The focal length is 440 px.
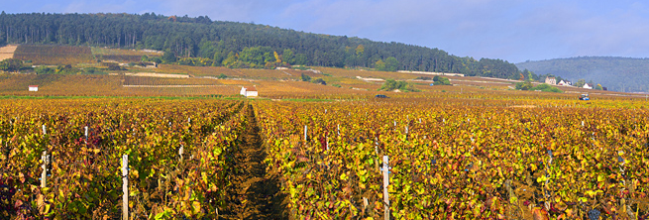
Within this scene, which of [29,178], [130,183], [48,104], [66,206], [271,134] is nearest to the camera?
[66,206]

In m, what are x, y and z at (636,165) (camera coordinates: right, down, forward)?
(5.90, 1.06, 8.19)

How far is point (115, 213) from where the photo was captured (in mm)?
7721

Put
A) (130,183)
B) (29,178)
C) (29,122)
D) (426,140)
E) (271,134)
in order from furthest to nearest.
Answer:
(29,122) > (271,134) > (426,140) > (130,183) > (29,178)

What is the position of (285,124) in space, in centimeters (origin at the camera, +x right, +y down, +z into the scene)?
(-137, 51, 1580)

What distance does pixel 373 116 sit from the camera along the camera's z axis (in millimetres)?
20133

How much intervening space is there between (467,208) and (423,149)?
4.35m

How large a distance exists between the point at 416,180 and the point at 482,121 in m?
13.3

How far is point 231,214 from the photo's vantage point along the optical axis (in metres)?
7.88

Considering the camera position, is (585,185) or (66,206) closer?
(66,206)

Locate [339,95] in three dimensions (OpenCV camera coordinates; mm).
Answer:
(2715, -2590, 79577)

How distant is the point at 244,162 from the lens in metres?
13.0

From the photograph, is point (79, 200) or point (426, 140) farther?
point (426, 140)

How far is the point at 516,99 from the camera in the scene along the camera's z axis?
210 feet

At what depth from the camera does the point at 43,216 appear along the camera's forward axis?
16.3ft

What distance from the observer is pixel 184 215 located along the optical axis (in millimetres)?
5908

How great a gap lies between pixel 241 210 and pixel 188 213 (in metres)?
2.78

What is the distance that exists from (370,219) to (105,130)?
1072 centimetres

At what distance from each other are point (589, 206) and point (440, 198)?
2123 millimetres

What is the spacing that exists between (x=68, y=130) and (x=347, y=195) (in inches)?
423

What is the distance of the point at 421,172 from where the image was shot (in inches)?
277

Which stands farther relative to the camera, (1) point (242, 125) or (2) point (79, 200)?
(1) point (242, 125)

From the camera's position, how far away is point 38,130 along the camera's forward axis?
13373 millimetres
